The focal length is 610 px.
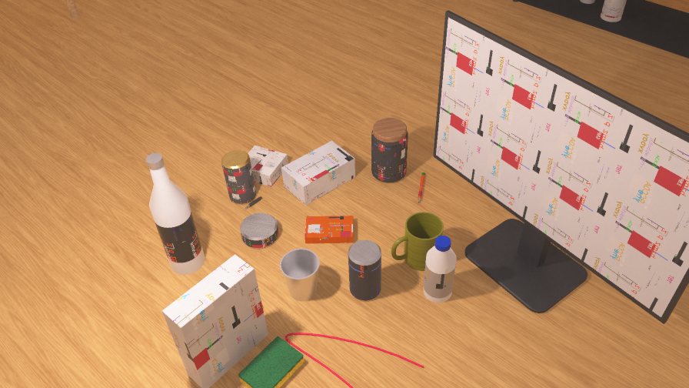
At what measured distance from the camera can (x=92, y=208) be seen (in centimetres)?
149.7

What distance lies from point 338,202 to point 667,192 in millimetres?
740

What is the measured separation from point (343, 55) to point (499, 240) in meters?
0.885

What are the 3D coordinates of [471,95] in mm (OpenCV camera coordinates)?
(251, -194, 1213)

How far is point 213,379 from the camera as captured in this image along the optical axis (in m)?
1.137

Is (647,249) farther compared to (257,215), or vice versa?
(257,215)

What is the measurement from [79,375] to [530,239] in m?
0.934

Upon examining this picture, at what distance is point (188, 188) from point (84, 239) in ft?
0.887

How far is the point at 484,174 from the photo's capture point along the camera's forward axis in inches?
50.80

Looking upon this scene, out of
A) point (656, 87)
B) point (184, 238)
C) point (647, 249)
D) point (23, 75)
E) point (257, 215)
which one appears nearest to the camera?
point (647, 249)

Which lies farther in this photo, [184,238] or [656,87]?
[656,87]

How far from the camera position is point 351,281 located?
124.9 centimetres

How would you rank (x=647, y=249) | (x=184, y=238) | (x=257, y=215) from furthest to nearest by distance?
1. (x=257, y=215)
2. (x=184, y=238)
3. (x=647, y=249)

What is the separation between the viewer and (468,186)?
1.506 meters

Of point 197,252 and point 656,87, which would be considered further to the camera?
point 656,87

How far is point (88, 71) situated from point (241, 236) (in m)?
0.922

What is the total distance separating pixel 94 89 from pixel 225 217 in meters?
0.734

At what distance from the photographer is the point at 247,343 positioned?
1172 mm

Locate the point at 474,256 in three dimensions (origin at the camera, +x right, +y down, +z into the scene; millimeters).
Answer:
(281, 136, 1333)

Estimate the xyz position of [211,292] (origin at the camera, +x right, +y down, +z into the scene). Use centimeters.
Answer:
(-22.7, 16.6, 104.2)

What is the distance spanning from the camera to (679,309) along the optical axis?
1.229 meters

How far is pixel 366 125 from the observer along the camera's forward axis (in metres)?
1.698

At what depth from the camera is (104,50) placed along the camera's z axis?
2.038 metres
